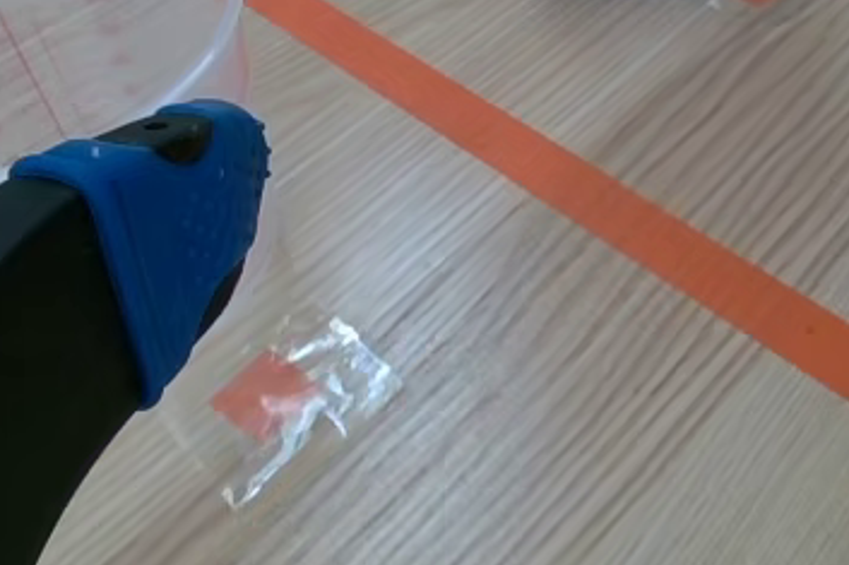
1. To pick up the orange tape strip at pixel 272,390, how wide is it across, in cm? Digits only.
1.9
